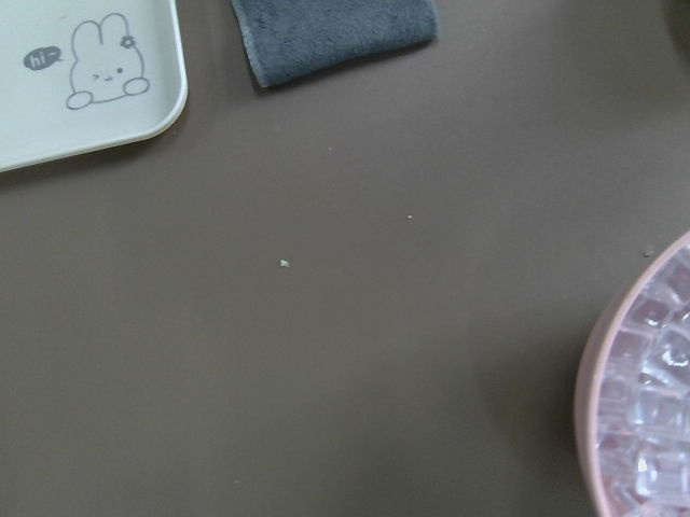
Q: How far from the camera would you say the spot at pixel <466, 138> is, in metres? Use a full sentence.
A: The estimated depth of the spot at pixel <466, 138> from the camera is 0.314 m.
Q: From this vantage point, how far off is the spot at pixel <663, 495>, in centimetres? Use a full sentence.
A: Measured from the camera, the spot at pixel <663, 495> is 23.6 cm away.
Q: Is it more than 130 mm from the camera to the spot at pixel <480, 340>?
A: yes
